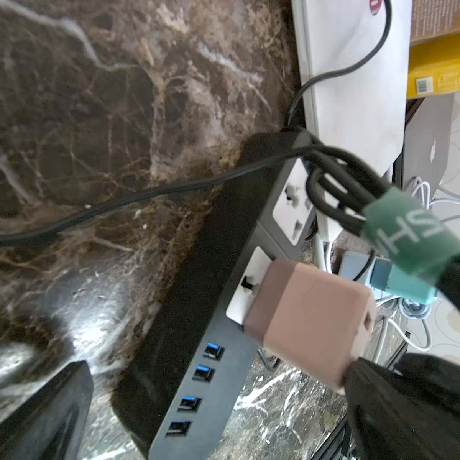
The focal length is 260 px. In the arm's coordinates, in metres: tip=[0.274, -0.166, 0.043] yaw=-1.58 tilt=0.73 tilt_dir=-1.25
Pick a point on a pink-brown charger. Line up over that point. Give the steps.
Pink-brown charger: at (308, 330)
Going straight down, the gripper lands at: (182, 345)
Error right in the image ~ 0.039 m
Error up in the image ~ 0.007 m
Image right, in the arm's axes = (cos(yaw), sin(yaw)) = (cos(-1.58), sin(-1.58)) = (-0.009, -1.000)
Image up, in the arm's axes = (-sin(yaw), cos(yaw)) = (1.000, -0.009)
Move = error right * image right + error up * image up = 0.039 * (-0.009, -1.000) + 0.007 * (1.000, -0.009) = (0.007, -0.039) m
New position = tip + move = (0.274, -0.166) + (0.007, -0.039) = (0.281, -0.205) m
Length of the move = sqrt(0.007**2 + (-0.039)**2) = 0.040 m
Lined up already (within 0.02 m)? 0.040 >= 0.02, so no
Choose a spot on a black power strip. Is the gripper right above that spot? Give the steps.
Black power strip: at (207, 258)
Going straight down, the gripper lands at: (182, 345)
Error right in the image ~ 0.023 m
Error up in the image ~ 0.028 m
Image right, in the arm's axes = (cos(yaw), sin(yaw)) = (cos(-1.58), sin(-1.58)) = (-0.009, -1.000)
Image up, in the arm's axes = (-sin(yaw), cos(yaw)) = (1.000, -0.009)
Move = error right * image right + error up * image up = 0.023 * (-0.009, -1.000) + 0.028 * (1.000, -0.009) = (0.028, -0.023) m
New position = tip + move = (0.274, -0.166) + (0.028, -0.023) = (0.302, -0.189) m
Length of the move = sqrt(0.028**2 + (-0.023)**2) = 0.036 m
Lined up (within 0.02 m)? 0.036 >= 0.02, so no
